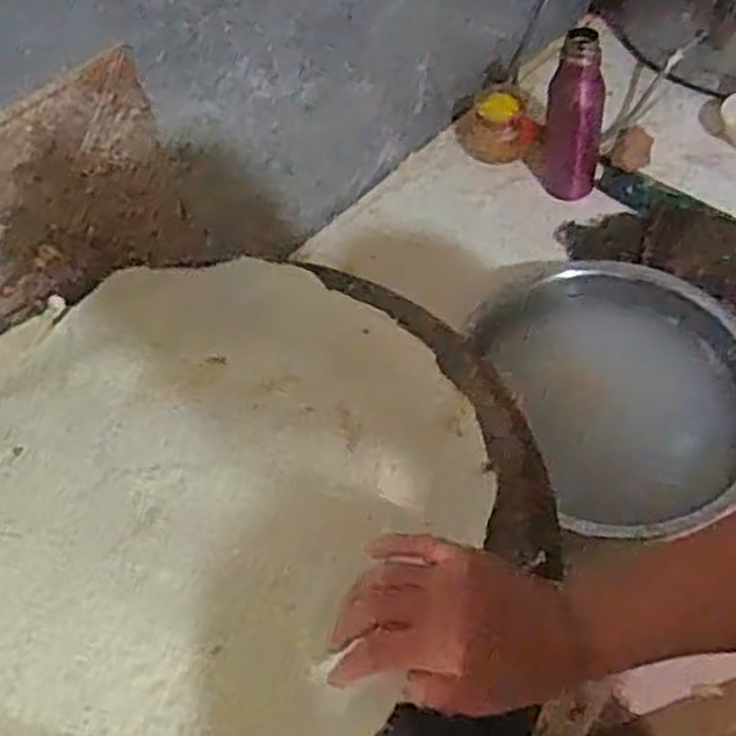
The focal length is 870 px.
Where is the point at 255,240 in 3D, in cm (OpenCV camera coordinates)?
(-14.2, -16.4, 111.7)

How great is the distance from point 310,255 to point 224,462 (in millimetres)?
500

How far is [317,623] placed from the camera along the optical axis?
0.603 m

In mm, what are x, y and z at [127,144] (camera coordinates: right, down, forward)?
(-248, -231, 899)

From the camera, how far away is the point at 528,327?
100.3 cm

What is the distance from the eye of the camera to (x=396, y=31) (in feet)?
3.755

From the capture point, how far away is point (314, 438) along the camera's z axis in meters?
0.690

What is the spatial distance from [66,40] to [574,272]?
0.599 m

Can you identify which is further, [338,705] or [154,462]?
[154,462]

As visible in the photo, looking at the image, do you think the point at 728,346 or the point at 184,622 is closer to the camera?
the point at 184,622

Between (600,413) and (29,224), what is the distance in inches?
24.34

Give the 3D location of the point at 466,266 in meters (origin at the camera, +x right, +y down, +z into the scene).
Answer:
(0.131, -0.135, 1.141)

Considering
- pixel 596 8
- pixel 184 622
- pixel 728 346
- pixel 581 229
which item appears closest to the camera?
pixel 184 622

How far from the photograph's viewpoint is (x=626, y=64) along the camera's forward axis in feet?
4.310

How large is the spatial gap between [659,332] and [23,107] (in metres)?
0.699

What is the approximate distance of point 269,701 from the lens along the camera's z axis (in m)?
0.583

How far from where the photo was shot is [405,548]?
1.840ft

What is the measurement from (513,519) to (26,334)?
0.448 meters

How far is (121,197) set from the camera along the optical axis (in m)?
0.931

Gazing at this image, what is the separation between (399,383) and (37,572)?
289 mm

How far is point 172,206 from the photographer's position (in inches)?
38.86

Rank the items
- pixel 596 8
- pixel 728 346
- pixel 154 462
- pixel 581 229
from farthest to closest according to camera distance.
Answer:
pixel 596 8 → pixel 581 229 → pixel 728 346 → pixel 154 462

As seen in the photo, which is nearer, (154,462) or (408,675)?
(408,675)
